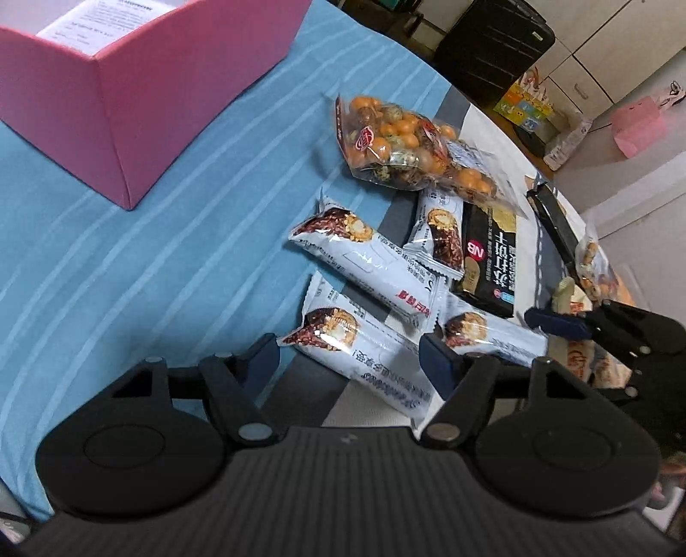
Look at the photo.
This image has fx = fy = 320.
The estimated depth of the pink cardboard box at column 115, row 115 from the camera is ninety-four millimetres.
The estimated depth of the black suitcase from the camera is nine hundred seventy millimetres.
The estimated depth of the black cracker packet at column 489, row 231 from the camera is two hundred forty millimetres.
The estimated depth of the blue cloth from the camera is one hundred fifty-two millimetres.
The estimated depth of the white snack bar at column 334, row 235 from the camera is one hundred sixty-eight millimetres.
Width-wise, the white snack bar at column 334, row 235 comes in at thirty millimetres.
The span of the white snack bar at column 334, row 235 along its longest direction is eighty-eight millimetres.
